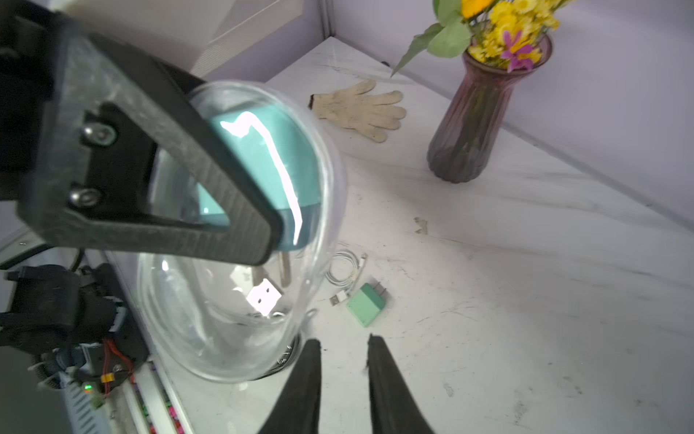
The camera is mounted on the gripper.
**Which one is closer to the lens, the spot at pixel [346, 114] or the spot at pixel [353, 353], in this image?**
the spot at pixel [353, 353]

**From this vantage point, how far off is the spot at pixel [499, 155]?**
0.476 metres

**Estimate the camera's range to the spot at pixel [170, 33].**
0.095 metres

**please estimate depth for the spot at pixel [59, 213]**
0.079 metres

